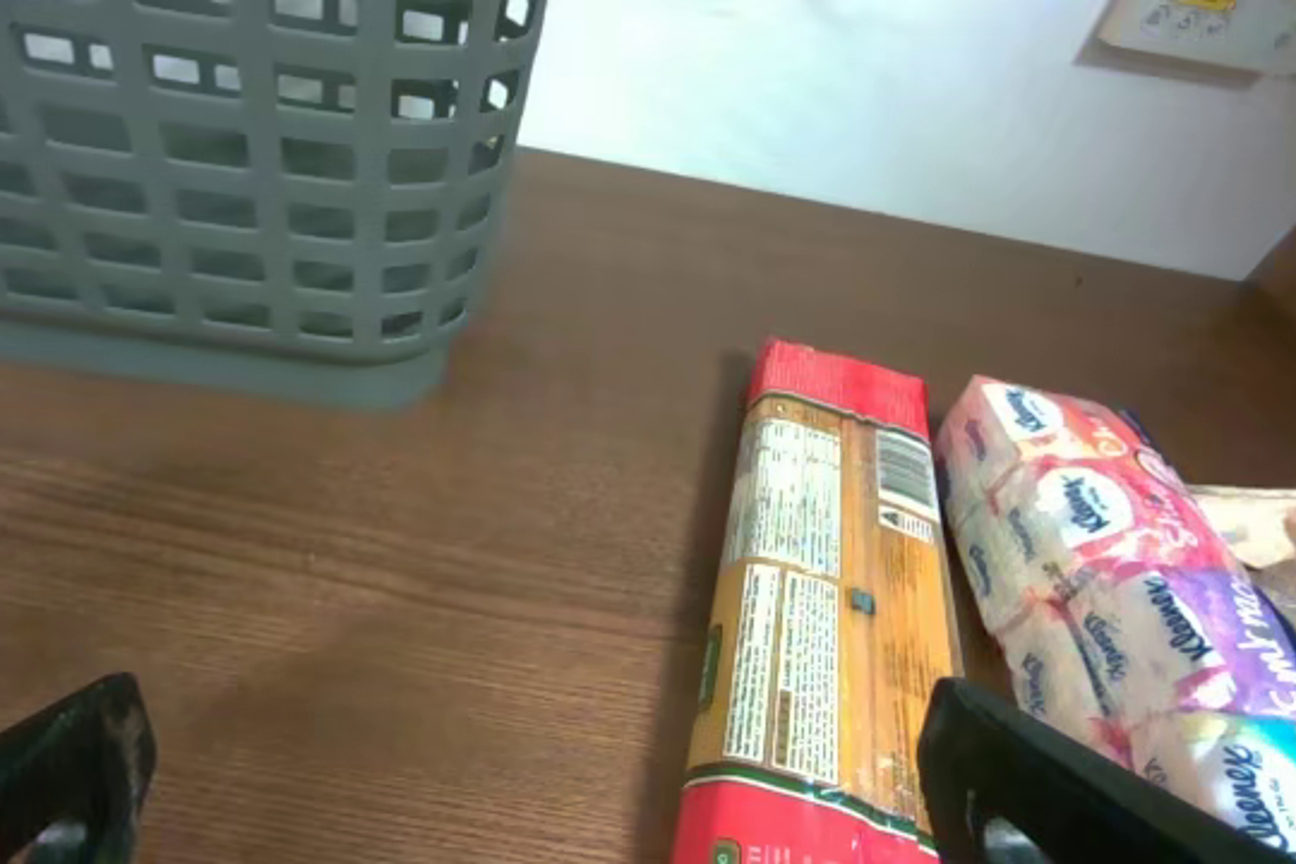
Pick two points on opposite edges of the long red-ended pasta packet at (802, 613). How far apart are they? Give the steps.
True size ≈ 8.5 cm
Edge pixels: (716, 600), (955, 638)
Size in pixels = √((955 - 716)² + (638 - 600)²) = 242 px
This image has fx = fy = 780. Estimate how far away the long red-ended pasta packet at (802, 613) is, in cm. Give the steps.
Depth = focal length × true size / size in pixels = 780 × 8.5 / 242 = 27.4 cm
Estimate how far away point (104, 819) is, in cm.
8.4
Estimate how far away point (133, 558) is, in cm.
27.0
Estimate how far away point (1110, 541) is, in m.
0.264
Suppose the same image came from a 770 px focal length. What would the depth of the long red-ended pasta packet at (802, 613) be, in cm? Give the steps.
Depth = focal length × true size / size in pixels = 770 × 8.5 / 242 = 27.0 cm
